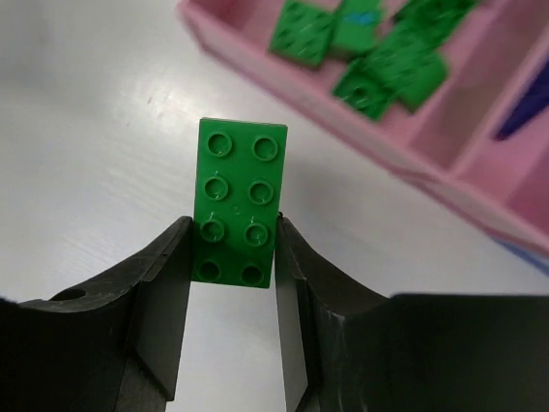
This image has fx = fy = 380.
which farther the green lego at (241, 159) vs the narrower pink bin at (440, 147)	the narrower pink bin
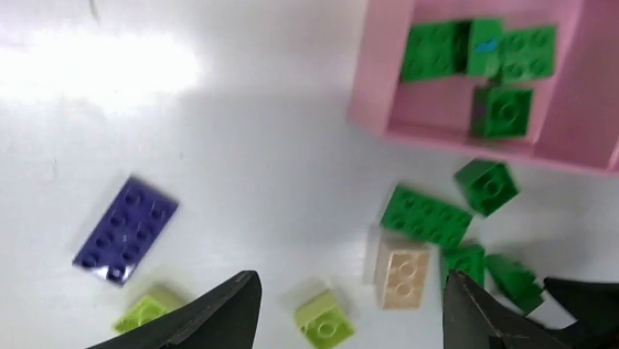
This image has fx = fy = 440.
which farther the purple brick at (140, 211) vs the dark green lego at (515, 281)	the dark green lego
